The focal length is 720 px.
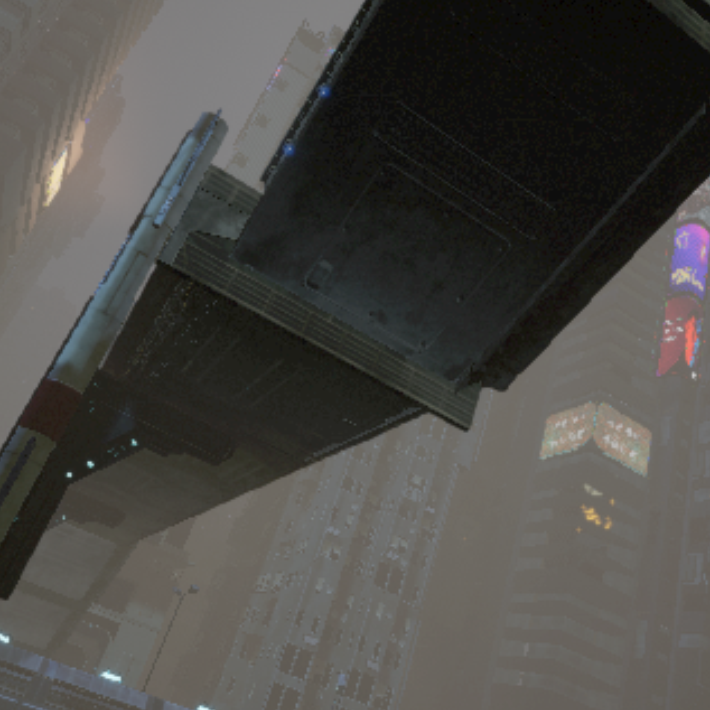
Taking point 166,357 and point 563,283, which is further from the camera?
point 166,357

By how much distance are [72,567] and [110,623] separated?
63.4 feet

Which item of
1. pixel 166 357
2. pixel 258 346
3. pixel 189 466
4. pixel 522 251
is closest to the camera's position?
pixel 522 251

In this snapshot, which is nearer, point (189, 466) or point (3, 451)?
point (3, 451)

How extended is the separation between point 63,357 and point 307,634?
4776 cm

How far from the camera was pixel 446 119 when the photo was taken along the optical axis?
9567 mm

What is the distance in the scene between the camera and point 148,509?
27.1 metres

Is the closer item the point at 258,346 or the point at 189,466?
the point at 258,346

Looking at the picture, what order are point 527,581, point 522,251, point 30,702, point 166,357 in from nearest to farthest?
point 522,251 → point 166,357 → point 30,702 → point 527,581

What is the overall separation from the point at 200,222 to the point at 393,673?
5861 centimetres

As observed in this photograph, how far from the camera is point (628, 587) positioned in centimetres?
7543

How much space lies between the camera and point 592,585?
7317cm

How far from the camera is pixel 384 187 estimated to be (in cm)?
1008

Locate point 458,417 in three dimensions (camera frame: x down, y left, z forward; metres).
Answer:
(1.03, -1.68, 11.74)

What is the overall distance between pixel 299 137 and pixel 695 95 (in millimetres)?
5244

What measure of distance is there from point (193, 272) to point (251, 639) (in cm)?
6185

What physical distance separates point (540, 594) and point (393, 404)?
69.9m

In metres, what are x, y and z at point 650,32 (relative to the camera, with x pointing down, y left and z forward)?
(-4.00, -3.66, 8.97)

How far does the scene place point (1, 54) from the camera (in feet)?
185

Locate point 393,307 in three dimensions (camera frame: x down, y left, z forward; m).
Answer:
(-0.73, -0.59, 11.12)

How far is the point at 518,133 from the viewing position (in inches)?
380

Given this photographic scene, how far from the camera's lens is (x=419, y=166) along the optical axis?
9917mm

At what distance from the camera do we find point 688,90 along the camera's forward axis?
9336 mm
